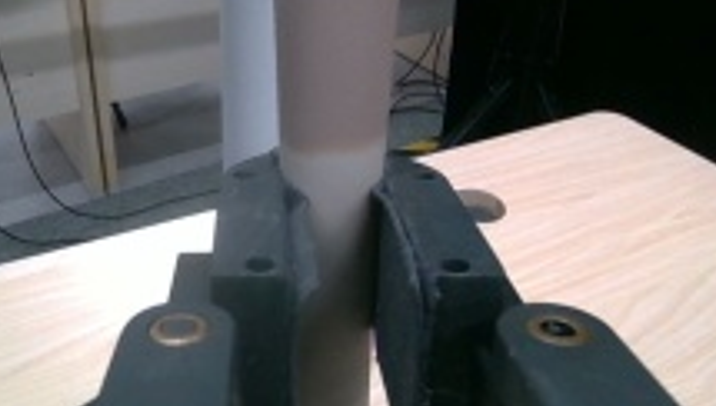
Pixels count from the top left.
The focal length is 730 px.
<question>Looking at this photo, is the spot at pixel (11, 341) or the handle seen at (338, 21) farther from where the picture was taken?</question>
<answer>The spot at pixel (11, 341).</answer>
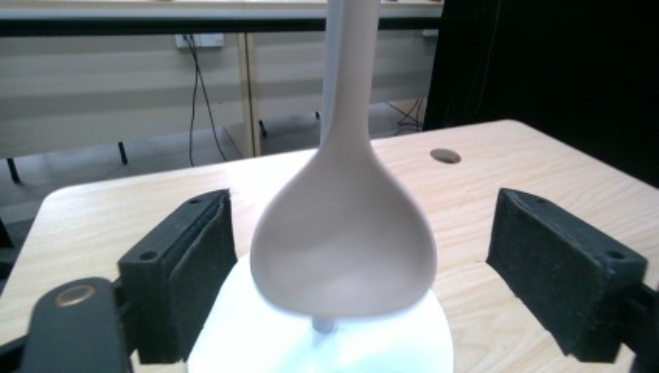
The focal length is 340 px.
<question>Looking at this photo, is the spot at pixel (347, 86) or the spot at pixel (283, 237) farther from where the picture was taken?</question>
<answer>The spot at pixel (283, 237).</answer>
